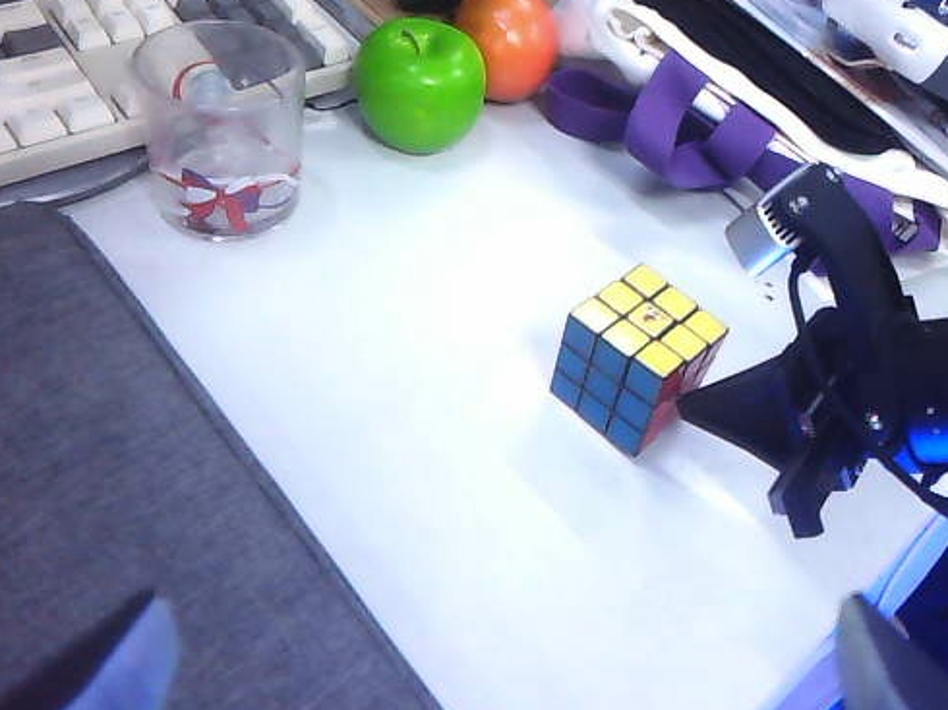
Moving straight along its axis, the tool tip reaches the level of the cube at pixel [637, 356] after 10.3 inches.
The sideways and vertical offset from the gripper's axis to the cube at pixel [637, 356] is 1.2 inches right and 6.1 inches down.
